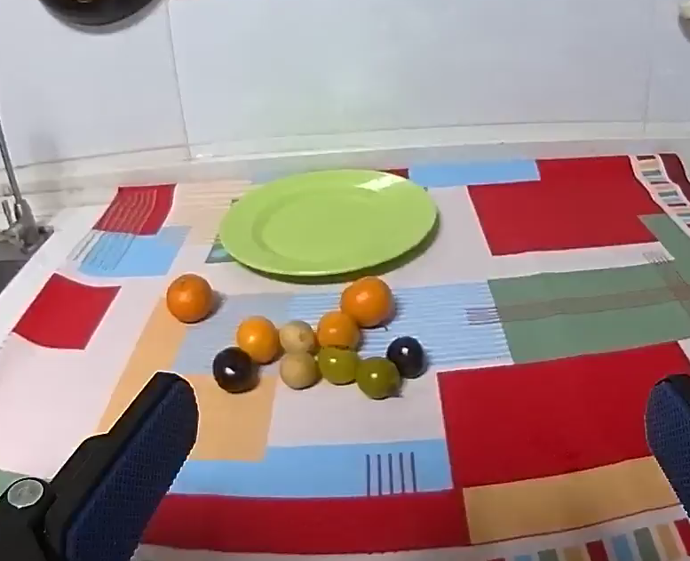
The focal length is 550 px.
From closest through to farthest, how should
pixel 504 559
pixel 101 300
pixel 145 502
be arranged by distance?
pixel 145 502
pixel 504 559
pixel 101 300

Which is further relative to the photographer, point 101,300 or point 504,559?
point 101,300

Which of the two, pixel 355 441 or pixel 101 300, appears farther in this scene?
pixel 101 300

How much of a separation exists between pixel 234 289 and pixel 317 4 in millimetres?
315

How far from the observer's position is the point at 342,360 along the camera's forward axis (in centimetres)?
35.7

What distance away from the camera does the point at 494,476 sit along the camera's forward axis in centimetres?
28.8

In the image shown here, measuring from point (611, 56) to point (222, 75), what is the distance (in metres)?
0.457

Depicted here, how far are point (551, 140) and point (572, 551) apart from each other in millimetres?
489

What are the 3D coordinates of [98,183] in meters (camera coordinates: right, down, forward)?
(-0.323, -0.115, 0.653)

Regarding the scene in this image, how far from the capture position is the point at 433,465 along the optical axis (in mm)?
302

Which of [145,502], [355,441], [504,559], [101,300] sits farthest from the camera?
[101,300]

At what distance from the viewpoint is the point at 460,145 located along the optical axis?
1.994ft

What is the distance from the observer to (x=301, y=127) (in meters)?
0.620

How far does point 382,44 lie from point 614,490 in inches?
19.40

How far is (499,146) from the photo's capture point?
605 mm

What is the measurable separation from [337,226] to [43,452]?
346mm

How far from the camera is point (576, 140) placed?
23.39 inches

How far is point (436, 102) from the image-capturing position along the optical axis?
23.44 inches

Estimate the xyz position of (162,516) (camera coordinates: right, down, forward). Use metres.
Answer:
(-0.108, 0.137, 0.285)

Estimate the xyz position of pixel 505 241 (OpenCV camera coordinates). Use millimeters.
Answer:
(150, -35, 496)

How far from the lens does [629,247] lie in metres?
0.464

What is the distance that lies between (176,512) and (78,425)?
110 mm

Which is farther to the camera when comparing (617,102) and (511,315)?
(617,102)
